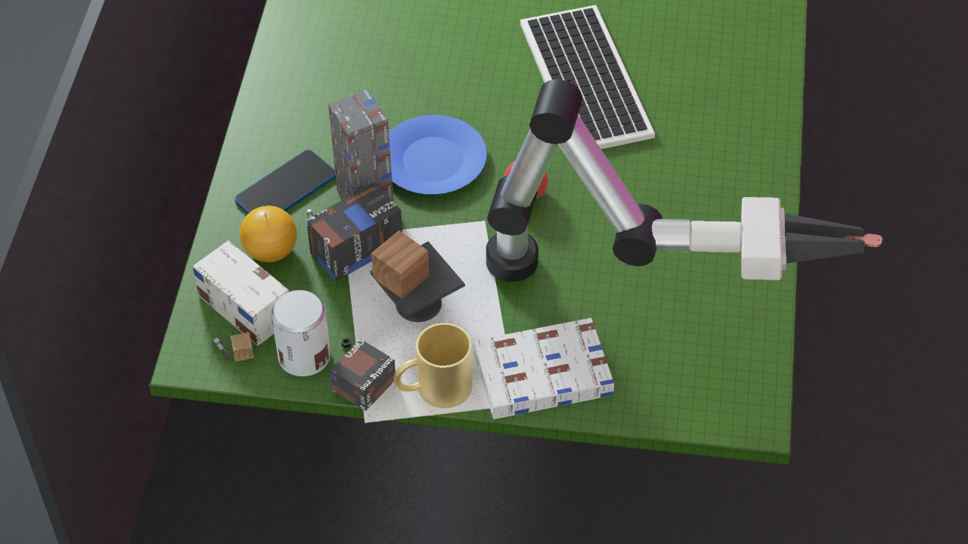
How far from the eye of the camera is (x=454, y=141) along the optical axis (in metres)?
2.879

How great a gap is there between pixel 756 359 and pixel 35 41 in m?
2.142

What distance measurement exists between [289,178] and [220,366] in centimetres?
35.4

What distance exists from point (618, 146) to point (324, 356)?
603mm

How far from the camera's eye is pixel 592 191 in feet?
8.193

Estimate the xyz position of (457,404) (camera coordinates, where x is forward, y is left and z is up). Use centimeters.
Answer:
(256.9, 3.6, -18.3)

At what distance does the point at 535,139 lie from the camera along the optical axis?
248.4 centimetres

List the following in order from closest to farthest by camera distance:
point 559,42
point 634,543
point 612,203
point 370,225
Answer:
point 612,203 → point 370,225 → point 559,42 → point 634,543

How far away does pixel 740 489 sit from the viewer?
3.382 metres

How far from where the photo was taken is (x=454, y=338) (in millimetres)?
2558

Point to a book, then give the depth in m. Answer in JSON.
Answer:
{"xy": [543, 368], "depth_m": 2.575}

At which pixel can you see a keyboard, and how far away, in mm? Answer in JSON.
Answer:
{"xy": [592, 69], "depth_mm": 2958}

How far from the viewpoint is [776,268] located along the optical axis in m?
2.462

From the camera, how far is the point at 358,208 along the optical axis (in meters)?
2.695

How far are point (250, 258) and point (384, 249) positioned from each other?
0.833 ft

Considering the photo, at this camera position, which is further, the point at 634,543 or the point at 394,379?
the point at 634,543

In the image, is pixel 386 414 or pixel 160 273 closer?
pixel 386 414

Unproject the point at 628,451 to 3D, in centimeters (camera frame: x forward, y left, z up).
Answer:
(343.7, -26.8, -33.2)

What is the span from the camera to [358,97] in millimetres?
2682
